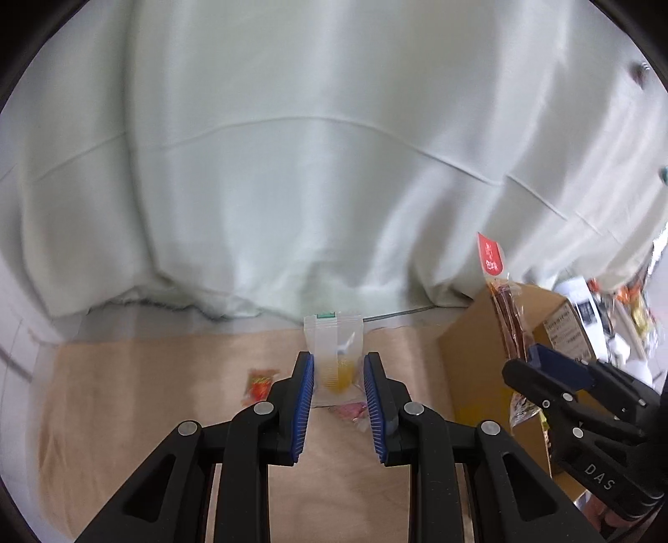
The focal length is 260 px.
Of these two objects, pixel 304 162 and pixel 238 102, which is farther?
pixel 304 162

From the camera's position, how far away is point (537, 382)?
0.11 meters

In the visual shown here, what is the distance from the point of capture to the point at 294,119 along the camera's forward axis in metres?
0.21

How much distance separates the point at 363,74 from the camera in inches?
7.13

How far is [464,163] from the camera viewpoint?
22.8 cm

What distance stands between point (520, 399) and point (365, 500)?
9.32 inches

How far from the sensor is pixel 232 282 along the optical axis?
1.131 feet

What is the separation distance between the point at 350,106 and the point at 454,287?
407 millimetres

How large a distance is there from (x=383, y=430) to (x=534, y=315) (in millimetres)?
500

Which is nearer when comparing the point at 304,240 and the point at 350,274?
the point at 304,240

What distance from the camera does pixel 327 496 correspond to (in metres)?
0.25

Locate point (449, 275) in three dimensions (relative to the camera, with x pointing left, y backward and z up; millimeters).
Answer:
(-197, -430, 27)

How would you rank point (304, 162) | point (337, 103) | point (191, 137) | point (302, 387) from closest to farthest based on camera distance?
point (302, 387)
point (191, 137)
point (337, 103)
point (304, 162)

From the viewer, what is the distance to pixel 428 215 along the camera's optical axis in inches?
12.37

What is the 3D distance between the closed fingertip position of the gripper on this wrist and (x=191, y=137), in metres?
0.21

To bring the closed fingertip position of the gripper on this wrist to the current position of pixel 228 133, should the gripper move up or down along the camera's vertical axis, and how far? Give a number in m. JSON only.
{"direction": "up", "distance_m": 0.178}

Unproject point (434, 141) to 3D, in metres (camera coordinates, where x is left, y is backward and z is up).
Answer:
(-0.098, -0.218, 0.152)

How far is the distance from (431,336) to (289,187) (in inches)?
13.45

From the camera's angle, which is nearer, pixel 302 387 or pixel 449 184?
pixel 302 387

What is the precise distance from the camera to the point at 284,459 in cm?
6.4

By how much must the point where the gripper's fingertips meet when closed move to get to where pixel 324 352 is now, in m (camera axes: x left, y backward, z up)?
(0.007, 0.006, 0.004)

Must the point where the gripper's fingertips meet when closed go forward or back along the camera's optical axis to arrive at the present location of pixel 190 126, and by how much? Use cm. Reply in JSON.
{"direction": "forward", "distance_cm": 2.3}

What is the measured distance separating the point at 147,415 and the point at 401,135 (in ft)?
1.55

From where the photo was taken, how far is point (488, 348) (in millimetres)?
306

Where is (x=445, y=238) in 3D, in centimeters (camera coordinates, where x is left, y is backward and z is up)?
(-15.5, -34.8, 7.6)

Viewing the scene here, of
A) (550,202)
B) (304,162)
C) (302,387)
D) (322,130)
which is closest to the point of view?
(302,387)

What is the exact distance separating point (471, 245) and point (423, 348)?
0.20m
